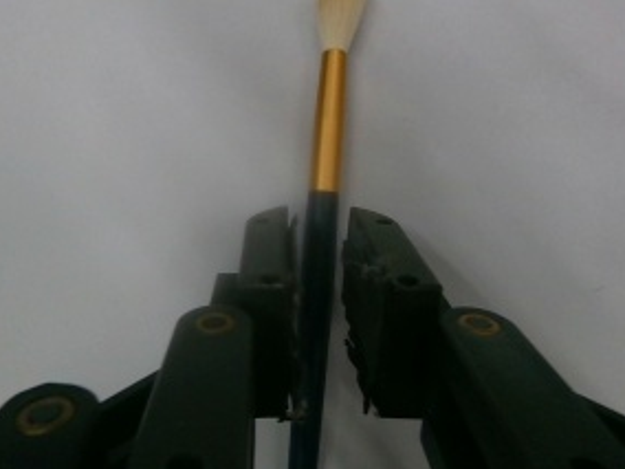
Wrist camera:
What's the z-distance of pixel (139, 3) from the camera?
0.124 m

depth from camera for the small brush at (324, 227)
0.094 m

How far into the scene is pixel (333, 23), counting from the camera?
0.119 m

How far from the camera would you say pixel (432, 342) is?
0.075 m

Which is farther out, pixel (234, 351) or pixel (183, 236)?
pixel (183, 236)

